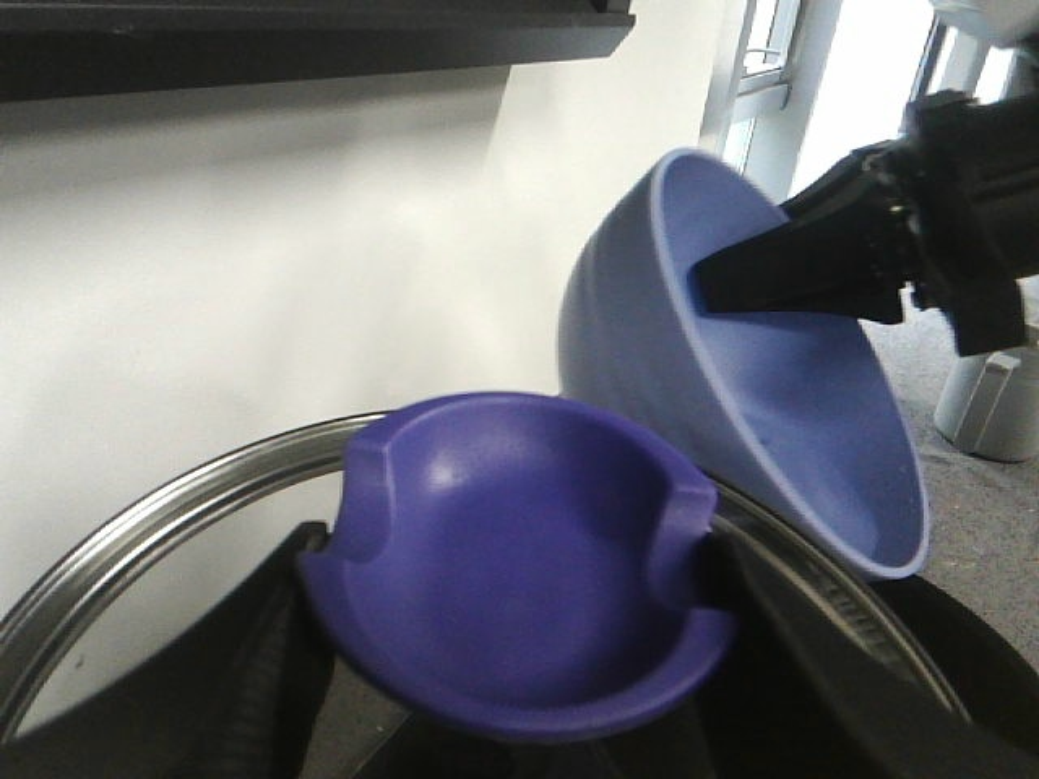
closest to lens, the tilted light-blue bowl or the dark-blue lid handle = The dark-blue lid handle
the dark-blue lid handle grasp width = 5.6 cm
